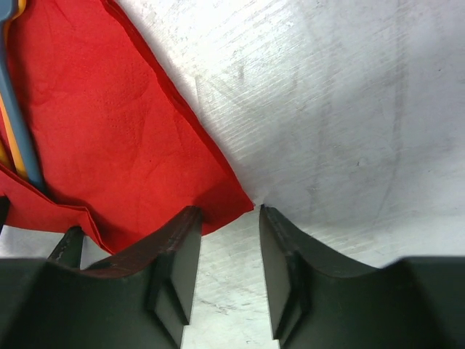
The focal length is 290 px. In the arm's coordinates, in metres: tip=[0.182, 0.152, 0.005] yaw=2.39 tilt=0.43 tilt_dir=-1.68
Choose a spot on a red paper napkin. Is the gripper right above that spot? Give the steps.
Red paper napkin: at (128, 155)
Where the gripper would land: (225, 209)
Error right in the picture: about -0.054 m
Error up in the picture: about 0.024 m
Picture right, in the arm's axes = (cos(yaw), sin(yaw)) = (cos(2.39), sin(2.39)) = (-0.731, 0.683)
Picture up, in the arm's axes = (-sin(yaw), cos(yaw)) = (-0.683, -0.731)
Move = error right * picture right + error up * picture up = -0.054 * (-0.731, 0.683) + 0.024 * (-0.683, -0.731) = (0.023, -0.054) m
New position = tip + move = (0.182, 0.152) + (0.023, -0.054) = (0.205, 0.098) m
Length of the move = sqrt(0.023^2 + (-0.054)^2) = 0.059 m
Lined up (within 0.02 m)? 0.059 >= 0.02, so no
